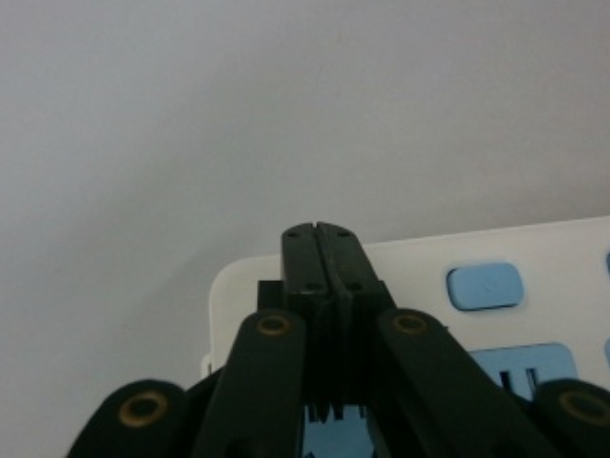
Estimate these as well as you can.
Measure the width of the blue button seen at 485,287 from the image. Use inches.

~0.5 inches

So how long's the blue button seen at 485,287? Use inches.

~0.8 inches

Where along the depth axis is the blue button seen at 485,287, counting from the camera? Use inches.

~4.4 inches

